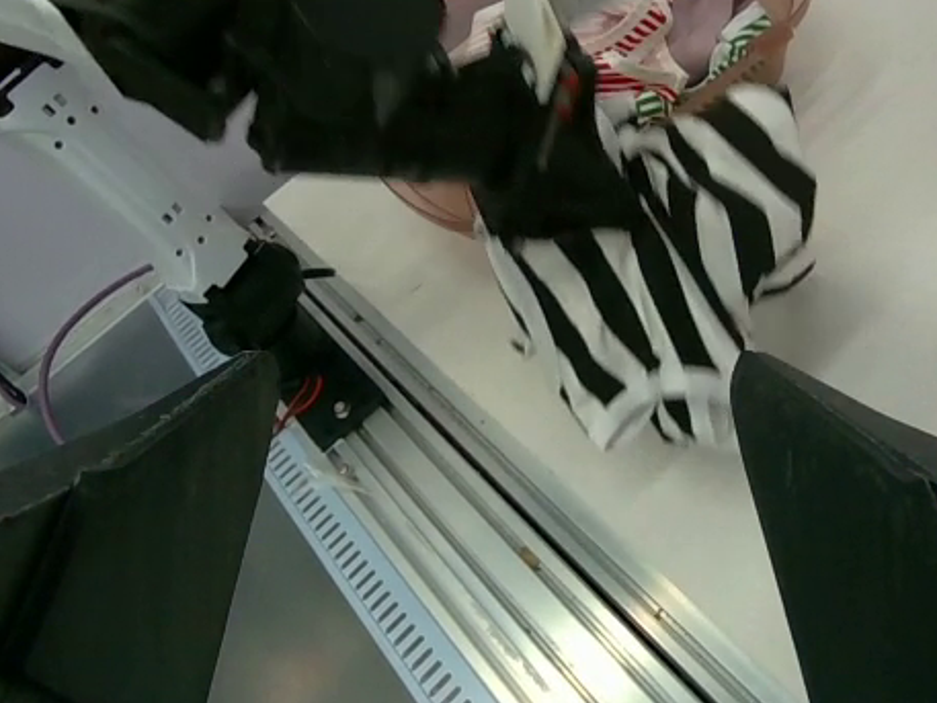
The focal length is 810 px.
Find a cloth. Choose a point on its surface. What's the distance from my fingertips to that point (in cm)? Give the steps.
Where the fingertips would meet: at (503, 361), depth ≈ 14.9 cm
Cloth: at (634, 318), depth ≈ 44.4 cm
Ahead = object depth - fingertip depth = 44.4 - 14.9 = 29.5 cm
Right of the fingertips ≈ 6.9 cm
Down from the fingertips ≈ 1.5 cm
Straight-line distance = √(ahead² + right² + down²) = √(29.5² + 6.9² + 1.5²) = 30.3 cm
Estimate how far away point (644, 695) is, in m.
0.474
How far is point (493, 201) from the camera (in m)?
0.401
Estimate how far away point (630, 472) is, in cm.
56.9
